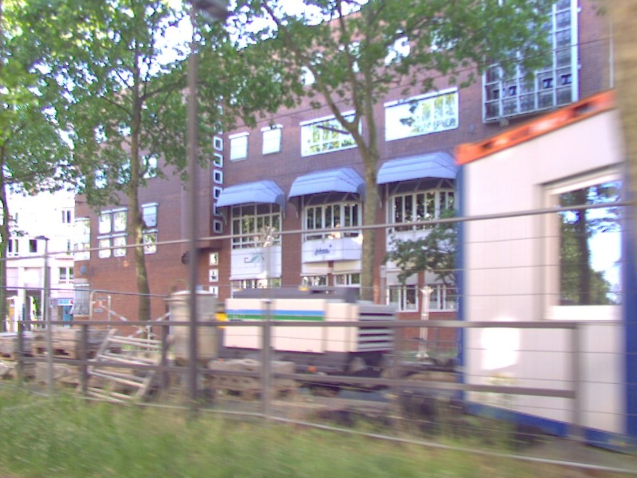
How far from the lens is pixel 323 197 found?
3684 cm

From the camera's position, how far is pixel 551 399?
5.74 meters

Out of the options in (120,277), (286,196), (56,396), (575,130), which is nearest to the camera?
(575,130)

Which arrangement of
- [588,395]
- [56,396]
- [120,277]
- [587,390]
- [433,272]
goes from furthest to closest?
[120,277]
[433,272]
[56,396]
[587,390]
[588,395]

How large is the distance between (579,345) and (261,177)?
1393 inches

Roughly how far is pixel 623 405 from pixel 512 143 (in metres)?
2.61

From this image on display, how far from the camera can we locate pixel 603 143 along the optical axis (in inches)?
215

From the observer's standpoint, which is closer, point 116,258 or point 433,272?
point 433,272

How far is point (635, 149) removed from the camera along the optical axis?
5089 mm

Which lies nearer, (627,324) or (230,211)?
(627,324)

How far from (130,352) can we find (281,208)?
1212 inches

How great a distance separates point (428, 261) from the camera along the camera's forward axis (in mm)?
28297

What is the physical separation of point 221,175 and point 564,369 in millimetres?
37687

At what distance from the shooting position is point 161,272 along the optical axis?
147 ft

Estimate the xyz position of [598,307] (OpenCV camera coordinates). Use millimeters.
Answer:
(2283, 547, 5487)

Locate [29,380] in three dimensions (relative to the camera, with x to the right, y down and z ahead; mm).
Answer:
(-3886, 1847, 8820)

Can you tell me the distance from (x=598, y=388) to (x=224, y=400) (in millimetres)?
4551

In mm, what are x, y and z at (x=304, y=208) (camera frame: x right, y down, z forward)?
(-778, -1589, 37088)

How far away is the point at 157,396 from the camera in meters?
7.67

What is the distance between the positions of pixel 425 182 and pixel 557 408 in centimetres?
2822

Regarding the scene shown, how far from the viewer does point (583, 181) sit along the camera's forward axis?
5.79m

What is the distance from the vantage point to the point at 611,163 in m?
5.47

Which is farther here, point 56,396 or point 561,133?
point 56,396
